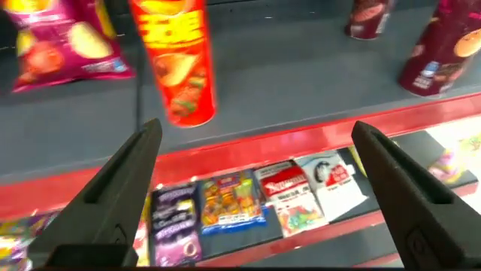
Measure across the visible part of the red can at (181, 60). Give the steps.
True size ≈ 6.1 cm
Edges: (151, 64), (211, 57)
Apparent size = √((211 − 151)² + (64 − 57)²) = 60 px
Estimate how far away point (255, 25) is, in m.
0.51
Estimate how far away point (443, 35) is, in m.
0.30
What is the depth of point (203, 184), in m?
0.68
